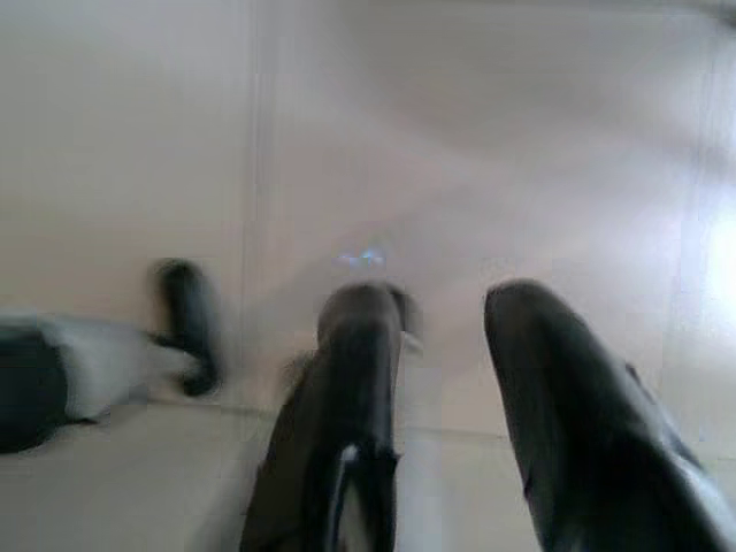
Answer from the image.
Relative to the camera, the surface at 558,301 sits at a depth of 89 millimeters.
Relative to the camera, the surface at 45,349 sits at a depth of 339 millimeters.
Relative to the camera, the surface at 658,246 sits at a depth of 650 millimeters.
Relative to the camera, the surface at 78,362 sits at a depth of 360 millimeters.
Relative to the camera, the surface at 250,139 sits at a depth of 642 millimeters.
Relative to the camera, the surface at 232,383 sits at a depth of 694 millimeters.
